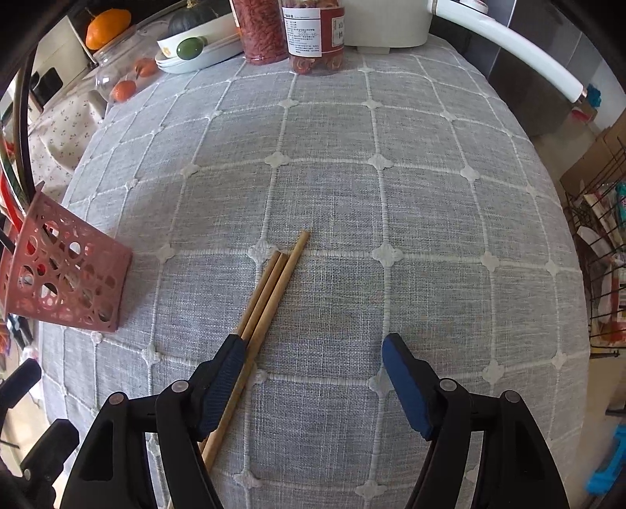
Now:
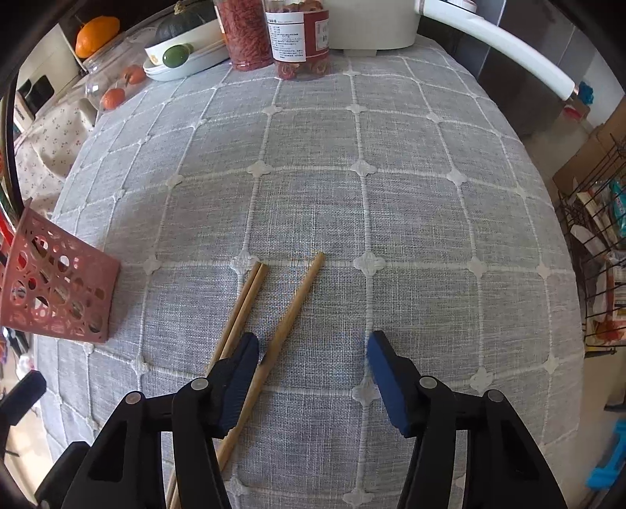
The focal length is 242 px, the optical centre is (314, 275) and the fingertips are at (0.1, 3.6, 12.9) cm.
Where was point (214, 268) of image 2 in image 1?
[231, 256]
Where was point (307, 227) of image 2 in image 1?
[326, 217]
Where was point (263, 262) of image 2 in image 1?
[283, 251]
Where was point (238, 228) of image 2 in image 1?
[255, 217]
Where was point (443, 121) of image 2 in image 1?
[456, 119]
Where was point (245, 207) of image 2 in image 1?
[263, 197]
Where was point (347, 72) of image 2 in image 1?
[361, 68]
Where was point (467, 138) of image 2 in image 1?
[479, 136]
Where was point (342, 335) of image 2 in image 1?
[359, 325]
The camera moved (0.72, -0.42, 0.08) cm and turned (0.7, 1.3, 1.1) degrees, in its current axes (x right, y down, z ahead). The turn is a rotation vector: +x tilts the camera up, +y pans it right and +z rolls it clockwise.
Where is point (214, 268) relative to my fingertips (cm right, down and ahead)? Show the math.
In image 1: (231, 256)
Lens distortion: too large to triangulate
Depth by eye ≈ 13.7 cm
Right of the camera ≈ -6.0 cm
Down from the camera ≈ -0.4 cm
Offset = (right, down, depth) - fingertips = (-6.0, -0.4, 13.7) - (0.1, 3.6, 12.9) = (-6.1, -4.0, 0.8) cm
Would the fingertips close on that exact spot? no
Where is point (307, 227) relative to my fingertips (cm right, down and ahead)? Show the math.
In image 1: (326, 217)
Lens distortion: small
Without the rotation = (326, 217) rotated by (-0.7, -1.3, -1.1) degrees = (319, 220)
Parallax in x = 319 - 307 = 12 px
Pixels from centre = 319 - 314 = 5 px
Depth = (focal length · move right - pixels from centre · move ahead) / parallax = (242 · 0.72 - 5 · 0.08) / 12 = (174.24 - 0.4) / 12 = 173.84 / 12 = 14.5 cm
Right of the camera = (x - centre x) · depth / focal length = (307 - 314) · 14.5 / 242 = -0.4 cm
Down from the camera = (y - centre y) · depth / focal length = (227 - 275) · 14.5 / 242 = -2.9 cm
Offset = (right, down, depth) - fingertips = (-0.4, -2.9, 14.5) - (0.1, 3.6, 12.9) = (-0.5, -6.5, 1.6) cm
Would the fingertips close on that exact spot? no
